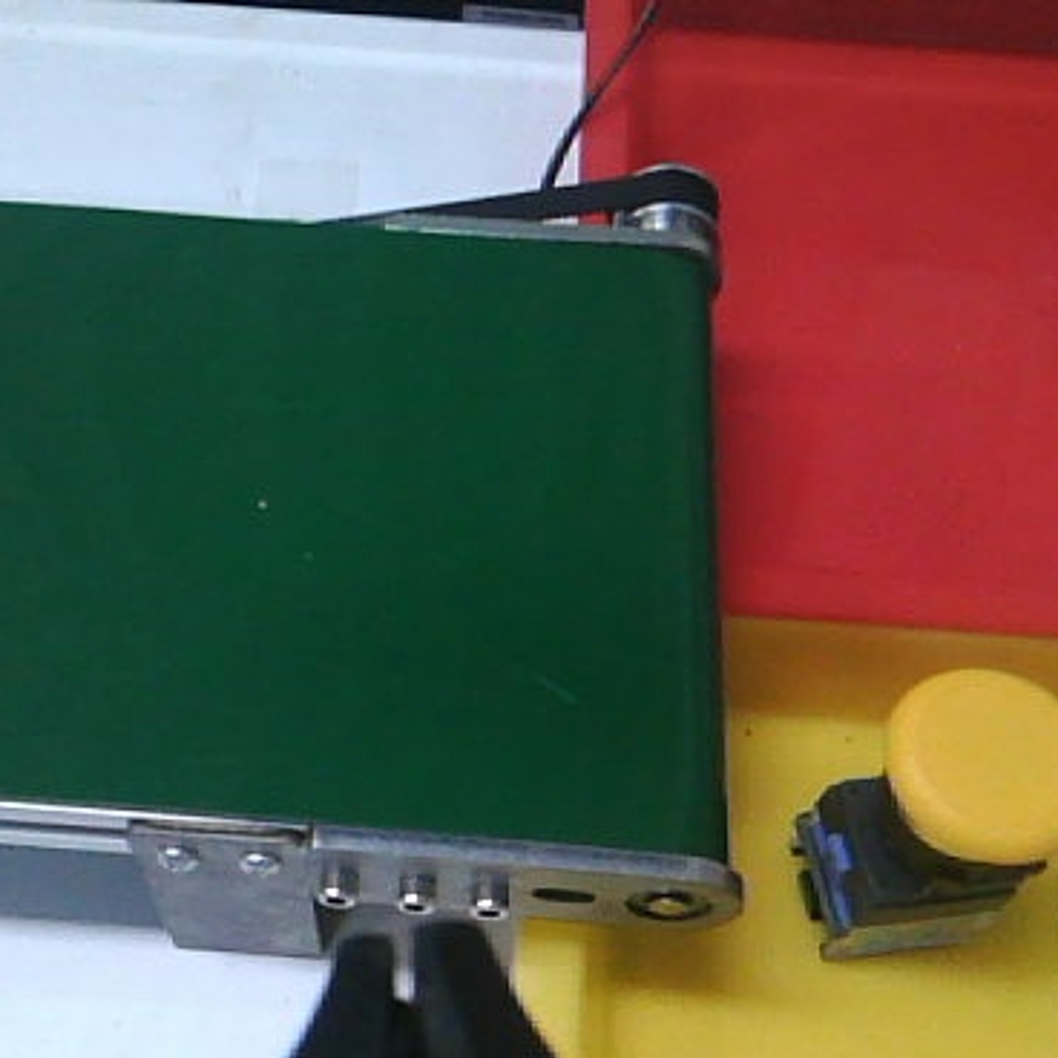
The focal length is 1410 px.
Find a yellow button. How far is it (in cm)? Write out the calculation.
Pixel: (993, 769)
Edges: (993, 671), (993, 863)
Size in pixels = 863 - 671 = 192 px
Real size ~ 3.7 cm
Distance = focal length * real size / size in pixels = 1410 * 3.7 / 192 = 27.2 cm
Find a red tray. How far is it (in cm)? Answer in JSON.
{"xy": [1024, 329], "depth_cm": 40.7}
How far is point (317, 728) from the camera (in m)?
0.270
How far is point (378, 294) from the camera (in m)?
0.322
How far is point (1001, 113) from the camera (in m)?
0.450
